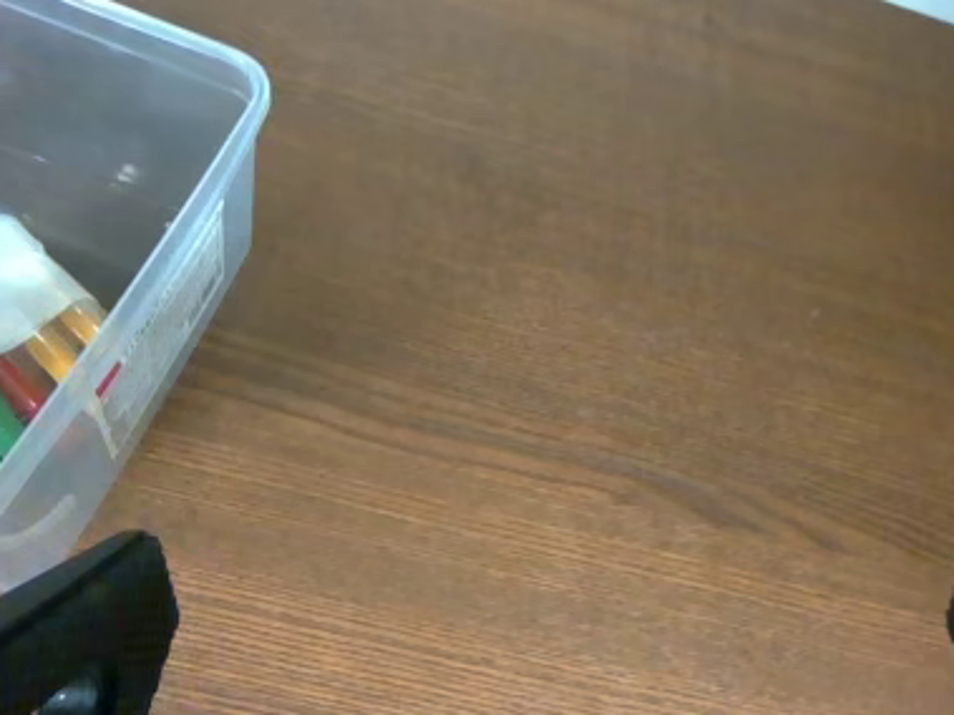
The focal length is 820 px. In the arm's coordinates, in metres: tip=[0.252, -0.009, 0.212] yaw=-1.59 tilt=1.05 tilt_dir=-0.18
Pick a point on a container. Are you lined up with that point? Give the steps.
Container: at (104, 109)
Where the gripper would land if lowered vertically: below the image
Error right in the image ≈ -0.136 m
Error up in the image ≈ 0.206 m
Image right, in the arm's axes = (cos(yaw), sin(yaw)) = (cos(-1.59), sin(-1.59)) = (-0.019, -1.000)
Image up, in the arm's axes = (-sin(yaw), cos(yaw)) = (1.000, -0.019)
Move = error right × image right + error up × image up = -0.136 × (-0.019, -1.000) + 0.206 × (1.000, -0.019) = (0.209, 0.132) m
Target = tip + move = (0.252, -0.009) + (0.209, 0.132) = (0.461, 0.123) m
Distance to move = √(0.209² + 0.132²) = 0.247 m
Lined up (within 0.02 m)? 0.247 ≥ 0.02, so no
